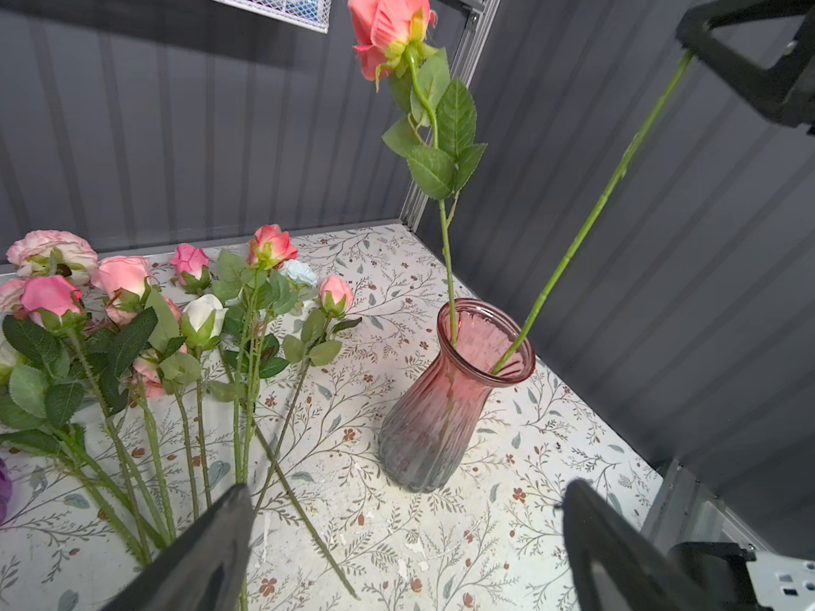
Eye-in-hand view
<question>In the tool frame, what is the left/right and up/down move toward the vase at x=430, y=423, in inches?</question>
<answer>1.0 in right, 7.3 in down</answer>
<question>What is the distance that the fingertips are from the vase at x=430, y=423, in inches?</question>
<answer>Approximately 11.2 in</answer>
